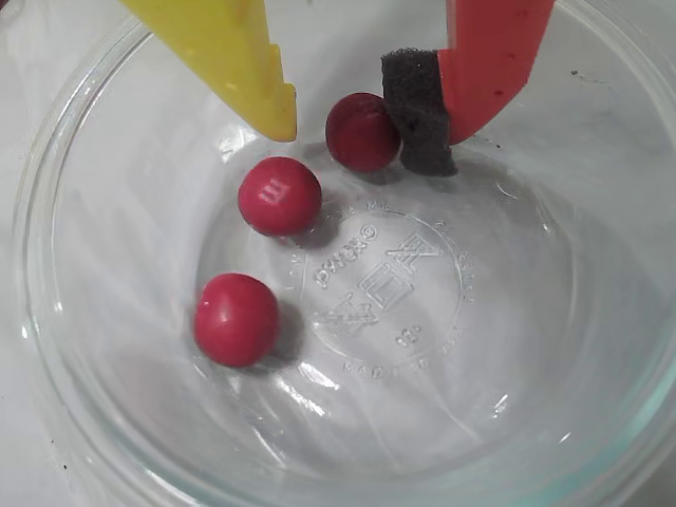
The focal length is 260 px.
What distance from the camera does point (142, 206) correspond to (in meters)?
0.13

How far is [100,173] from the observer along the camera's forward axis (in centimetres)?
12.7

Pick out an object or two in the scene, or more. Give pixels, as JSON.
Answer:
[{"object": "glass bowl", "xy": [593, 423]}]

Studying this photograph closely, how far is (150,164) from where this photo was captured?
0.13m
